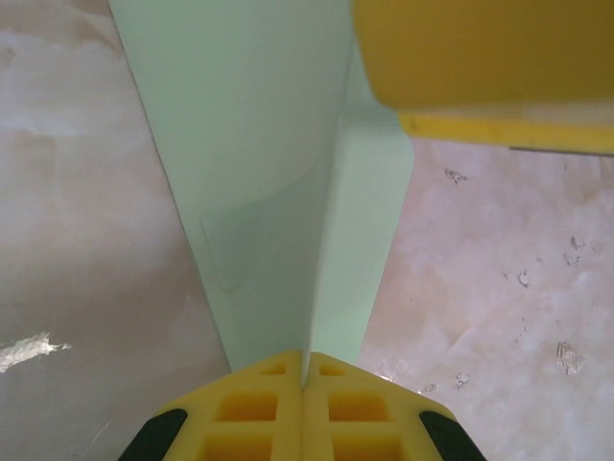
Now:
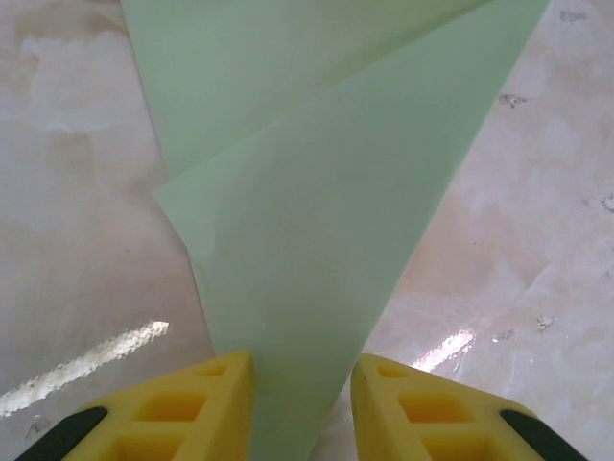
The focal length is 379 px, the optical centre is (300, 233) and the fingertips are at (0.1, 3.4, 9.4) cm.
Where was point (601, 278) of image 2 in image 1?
[511, 343]
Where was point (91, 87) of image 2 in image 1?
[67, 93]
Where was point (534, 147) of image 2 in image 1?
[469, 220]
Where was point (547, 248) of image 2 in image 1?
[470, 312]
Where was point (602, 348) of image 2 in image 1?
[506, 407]
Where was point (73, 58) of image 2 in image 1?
[52, 60]
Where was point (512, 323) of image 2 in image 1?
[435, 377]
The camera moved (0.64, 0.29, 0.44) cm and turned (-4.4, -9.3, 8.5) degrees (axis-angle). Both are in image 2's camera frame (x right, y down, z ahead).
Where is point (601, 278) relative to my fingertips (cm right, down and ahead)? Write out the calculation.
Match in image 1: (511, 343)
Lens distortion: small
Without the rotation = (511, 343) rotated by (4.4, 9.3, -8.5) degrees = (609, 283)
Shift in x = 609 - 601 = 8 px, too small to triangulate
Depth by eye ≈ 13.7 cm
Right of the camera = (x - centre x) * depth / focal length = (601 - 300) * 13.7 / 379 = 10.9 cm
Down from the camera = (y - centre y) * depth / focal length = (278 - 233) * 13.7 / 379 = 1.6 cm
From the fingertips = (right, down, depth) - fingertips = (10.9, 1.6, 13.7) - (0.1, 3.4, 9.4) = (10.8, -1.8, 4.3) cm
If I closed now, would that point be between the fingertips? no
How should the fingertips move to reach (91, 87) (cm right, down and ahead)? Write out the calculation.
Match in image 1: (67, 93)
Lens distortion: small
Without the rotation = (67, 93) rotated by (4.4, 9.3, -8.5) degrees = (121, 103)
Shift in x = 121 - 91 = 30 px
Pixels from centre = 121 - 300 = -179 px
Depth = (focal length * move right - pixels from centre * move ahead) / shift = (379 * 0.64 - (-179) * 0.44) / 30 = (242.56 - (-78.76)) / 30 = 321.32 / 30 = 10.7 cm
Right of the camera = (x - centre x) * depth / focal length = (91 - 300) * 10.7 / 379 = -5.9 cm
Down from the camera = (y - centre y) * depth / focal length = (87 - 233) * 10.7 / 379 = -4.1 cm
From the fingertips = (right, down, depth) - fingertips = (-5.9, -4.1, 10.7) - (0.1, 3.4, 9.4) = (-6.0, -7.5, 1.3) cm
If I closed now, would that point be between the fingertips? no
